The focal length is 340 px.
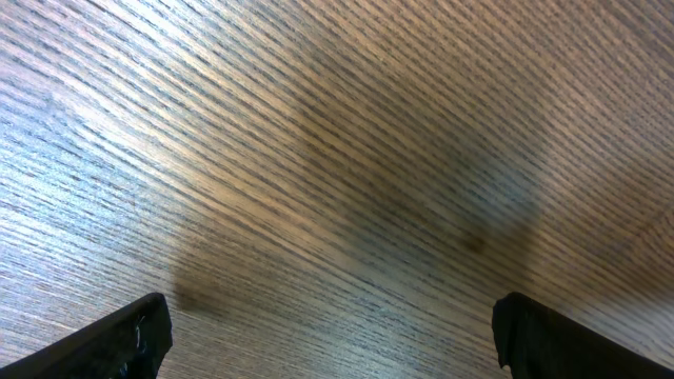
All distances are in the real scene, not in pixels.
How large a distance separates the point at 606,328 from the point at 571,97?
9.1 centimetres

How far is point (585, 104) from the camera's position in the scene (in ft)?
0.312

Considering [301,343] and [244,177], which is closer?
[244,177]

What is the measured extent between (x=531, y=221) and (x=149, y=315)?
0.112 meters

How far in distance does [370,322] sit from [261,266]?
0.041 m

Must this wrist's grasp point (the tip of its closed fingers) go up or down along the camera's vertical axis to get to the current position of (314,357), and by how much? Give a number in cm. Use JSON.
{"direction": "down", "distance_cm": 2.3}

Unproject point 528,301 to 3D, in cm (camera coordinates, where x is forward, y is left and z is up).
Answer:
(8.5, -4.8, -2.8)

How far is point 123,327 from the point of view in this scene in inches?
2.94

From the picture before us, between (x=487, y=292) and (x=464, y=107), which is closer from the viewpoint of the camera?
(x=464, y=107)

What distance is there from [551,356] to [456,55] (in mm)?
74

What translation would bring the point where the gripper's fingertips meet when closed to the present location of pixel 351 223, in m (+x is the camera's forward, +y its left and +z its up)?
(0.005, -0.005, 0.024)

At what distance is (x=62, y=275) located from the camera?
97mm

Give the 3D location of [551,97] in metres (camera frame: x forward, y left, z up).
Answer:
(0.093, -0.059, 0.026)

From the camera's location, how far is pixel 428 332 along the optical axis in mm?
118

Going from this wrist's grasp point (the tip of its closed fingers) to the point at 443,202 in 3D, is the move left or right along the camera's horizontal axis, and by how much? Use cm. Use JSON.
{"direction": "right", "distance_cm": 3.2}

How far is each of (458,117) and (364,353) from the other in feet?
0.275

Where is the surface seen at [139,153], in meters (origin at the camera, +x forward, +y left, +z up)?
(0.087, 0.051, 0.010)

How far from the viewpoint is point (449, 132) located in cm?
9.4

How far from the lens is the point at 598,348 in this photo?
0.063m

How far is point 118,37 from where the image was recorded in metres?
0.078

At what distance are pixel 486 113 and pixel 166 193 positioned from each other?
0.089 m

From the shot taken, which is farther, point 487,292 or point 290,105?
point 487,292

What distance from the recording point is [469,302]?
0.115 m

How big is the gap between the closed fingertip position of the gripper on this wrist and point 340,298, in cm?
1.4

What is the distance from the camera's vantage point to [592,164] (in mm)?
102
